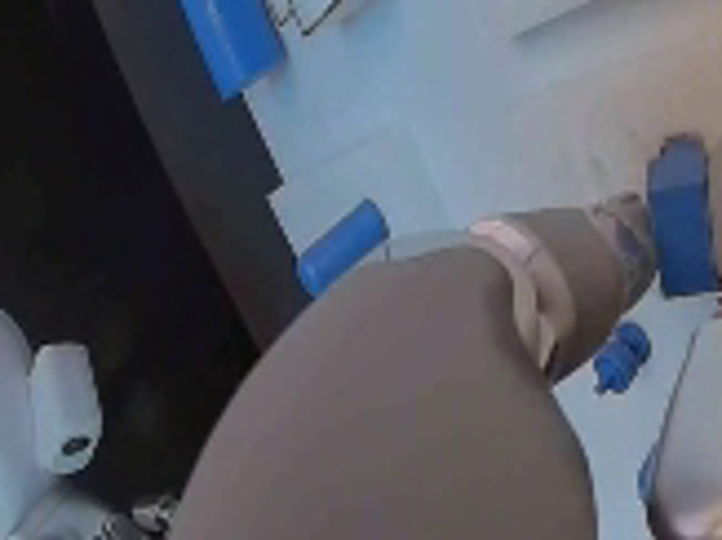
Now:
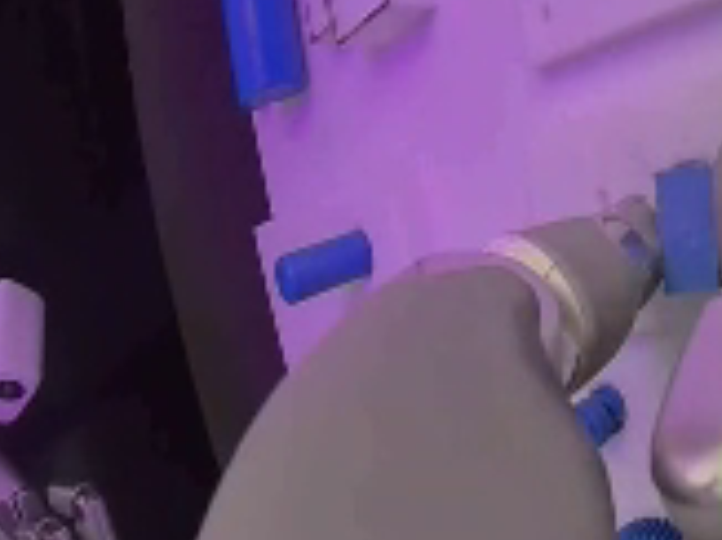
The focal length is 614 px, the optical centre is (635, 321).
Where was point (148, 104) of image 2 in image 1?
[135, 80]
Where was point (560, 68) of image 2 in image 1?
[534, 36]
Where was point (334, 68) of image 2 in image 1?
[308, 46]
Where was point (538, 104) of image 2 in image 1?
[518, 71]
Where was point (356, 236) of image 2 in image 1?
[366, 208]
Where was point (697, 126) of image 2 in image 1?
[684, 102]
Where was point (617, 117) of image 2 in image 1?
[601, 90]
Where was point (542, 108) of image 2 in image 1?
[523, 76]
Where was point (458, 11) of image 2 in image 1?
out of view
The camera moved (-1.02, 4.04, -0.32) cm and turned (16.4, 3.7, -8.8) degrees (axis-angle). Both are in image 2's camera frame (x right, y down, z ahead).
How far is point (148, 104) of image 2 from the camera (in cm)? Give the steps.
In image 1: (135, 80)
Lens distortion: too large to triangulate
Estimated depth: about 44.6 cm
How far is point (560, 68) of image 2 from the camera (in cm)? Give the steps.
In image 1: (534, 36)
Lens distortion: too large to triangulate
Estimated depth: about 17.6 cm
